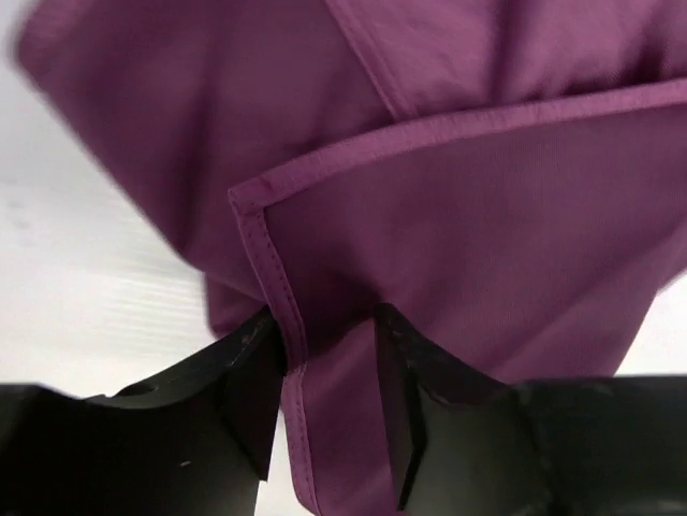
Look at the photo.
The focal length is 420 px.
From where the picture was taken, the spot at pixel (305, 56) is about 12.3 cm away.
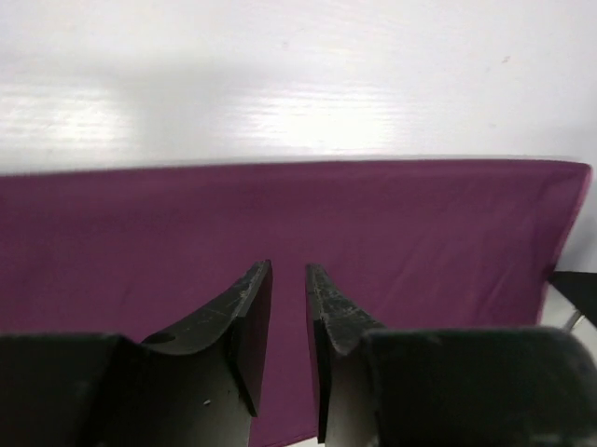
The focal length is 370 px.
From where the picture was taken, the spot at pixel (396, 200) is about 28.0 cm away.
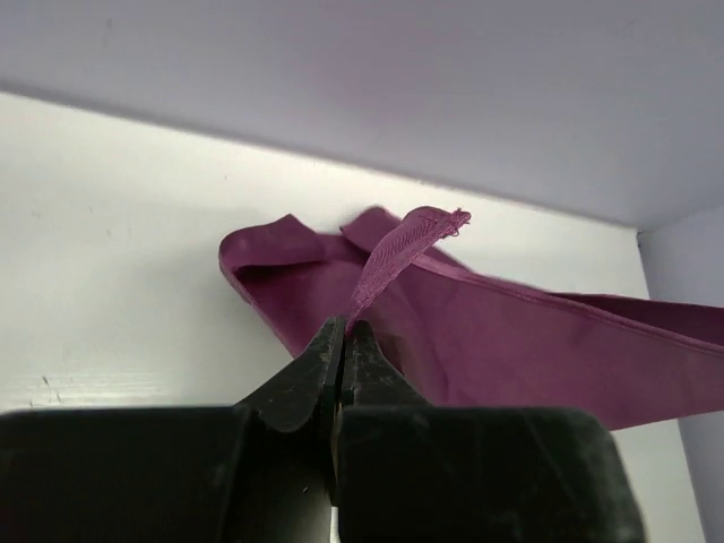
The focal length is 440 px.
From where the picture was taken, the spot at pixel (244, 368) is about 48.4 cm away.
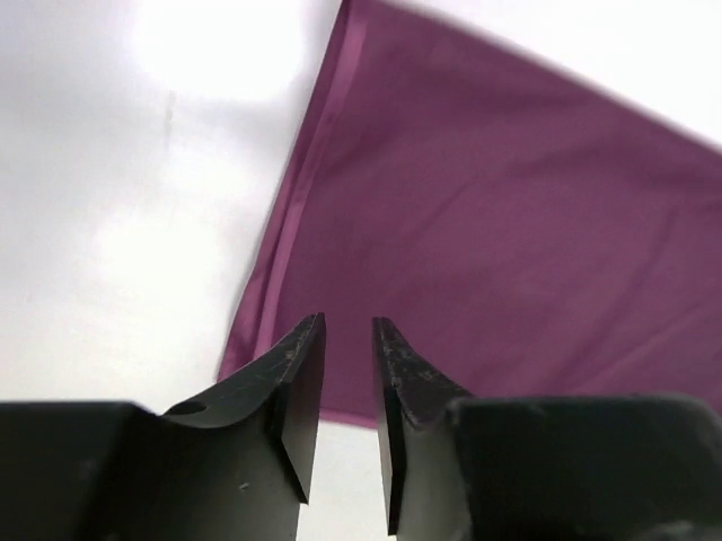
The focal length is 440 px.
From where the picture was taken, the spot at pixel (606, 284) is about 29.0 cm away.
